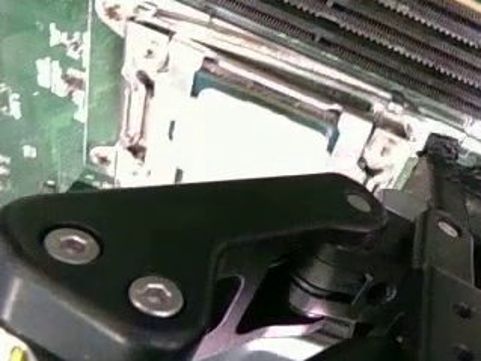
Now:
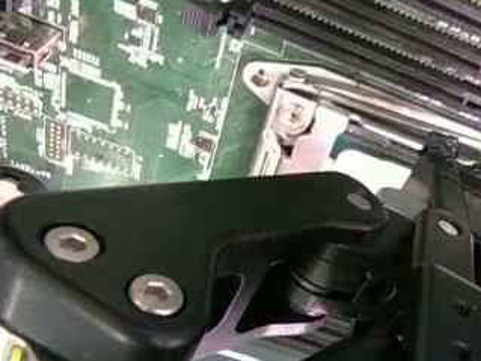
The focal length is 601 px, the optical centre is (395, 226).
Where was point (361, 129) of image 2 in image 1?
[218, 67]
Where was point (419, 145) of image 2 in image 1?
[284, 88]
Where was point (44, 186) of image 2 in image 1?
out of view
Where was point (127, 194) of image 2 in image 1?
on the gripper
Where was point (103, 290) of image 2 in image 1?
on the gripper
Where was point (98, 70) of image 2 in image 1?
out of view
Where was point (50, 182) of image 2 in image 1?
out of view
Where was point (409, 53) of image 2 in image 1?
out of view
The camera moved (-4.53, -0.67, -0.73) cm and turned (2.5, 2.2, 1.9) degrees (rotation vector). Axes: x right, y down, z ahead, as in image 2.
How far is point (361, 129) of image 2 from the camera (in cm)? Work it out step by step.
In image 1: (218, 67)
Lens distortion: small
Without the rotation = (218, 67) rotated by (-2.5, -2.2, -1.9) degrees = (190, 99)
Shift in x = 190 − 361 = -171 px
Pixels from centre = 190 − 395 = -205 px
Depth = (focal length × move right − pixels from centre × move ahead) / shift = (601 × (-4.53) − (-205) × (-0.73)) / (-171) = (-2722.53 − 149.65) / (-171) = -2872.18 / (-171) = 16.8 cm
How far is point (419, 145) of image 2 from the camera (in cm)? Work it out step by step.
In image 1: (284, 88)
Lens distortion: small
Without the rotation = (284, 88) rotated by (-2.5, -2.2, -1.9) degrees = (257, 118)
Shift in x = 257 − 419 = -162 px
Pixels from centre = 257 − 395 = -138 px
Depth = (focal length × move right − pixels from centre × move ahead) / shift = (601 × (-4.53) − (-138) × (-0.73)) / (-162) = (-2722.53 − 100.74) / (-162) = -2823.27 / (-162) = 17.4 cm
